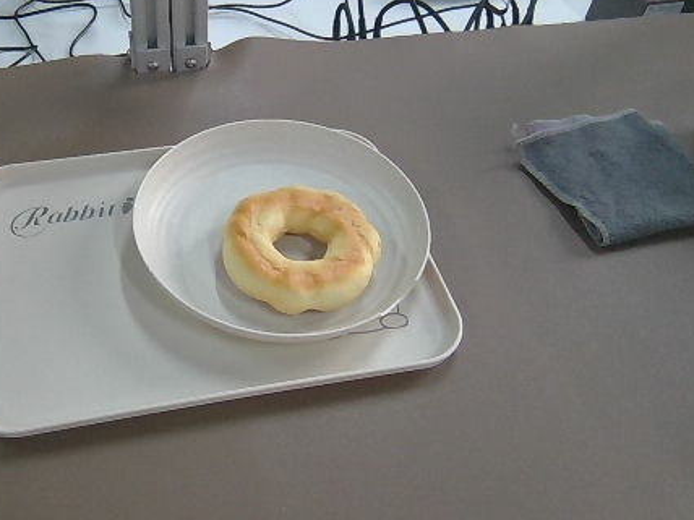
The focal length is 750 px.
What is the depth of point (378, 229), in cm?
52.9
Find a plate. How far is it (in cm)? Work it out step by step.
Pixel: (187, 221)
Endpoints: (133, 230), (428, 230)
Apparent size = 428 - 133 = 295 px
Physical size: about 19.7 cm
Distance = focal length * physical size / apparent size = 750 * 19.7 / 295 = 50.1 cm
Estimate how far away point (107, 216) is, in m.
0.535
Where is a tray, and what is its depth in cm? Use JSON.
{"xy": [55, 342], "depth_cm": 46.4}
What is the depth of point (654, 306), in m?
0.502
